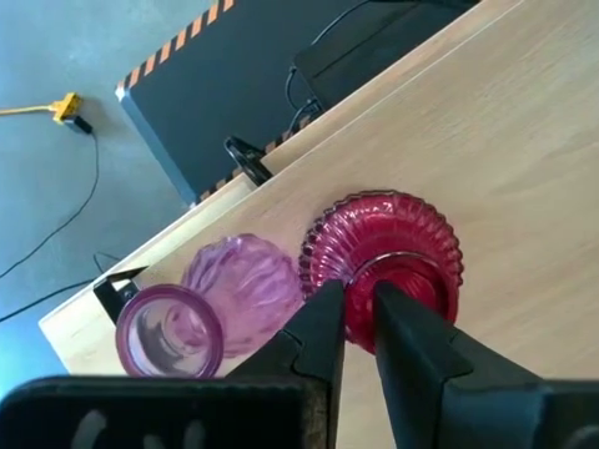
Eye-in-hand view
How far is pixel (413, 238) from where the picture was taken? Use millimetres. around 113 mm
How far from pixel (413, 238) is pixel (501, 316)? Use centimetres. around 14.0 cm
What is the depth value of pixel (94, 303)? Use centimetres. around 42.6 cm
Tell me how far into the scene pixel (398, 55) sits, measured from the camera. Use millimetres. around 696 mm
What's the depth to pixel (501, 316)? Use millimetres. around 218 mm
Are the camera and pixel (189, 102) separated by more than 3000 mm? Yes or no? no
